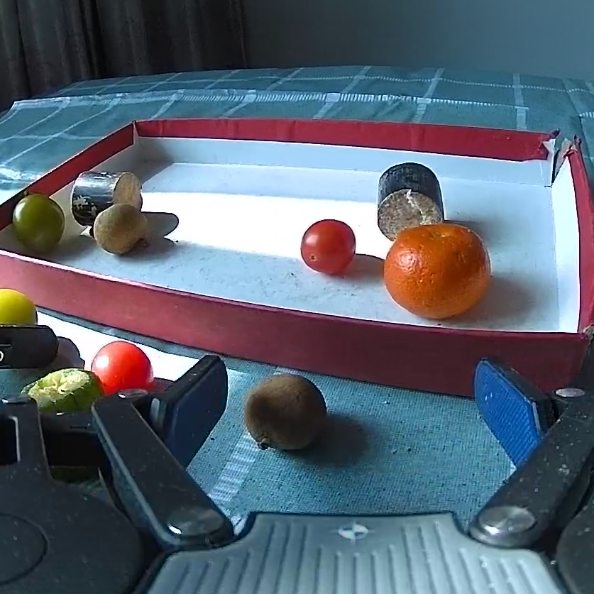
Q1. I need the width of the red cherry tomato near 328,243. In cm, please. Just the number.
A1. 2.6

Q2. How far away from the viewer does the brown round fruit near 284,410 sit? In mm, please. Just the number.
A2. 161

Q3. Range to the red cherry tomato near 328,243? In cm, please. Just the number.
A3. 24.8

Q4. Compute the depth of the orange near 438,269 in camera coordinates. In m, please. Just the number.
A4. 0.207

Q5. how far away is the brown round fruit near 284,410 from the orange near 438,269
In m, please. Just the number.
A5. 0.083

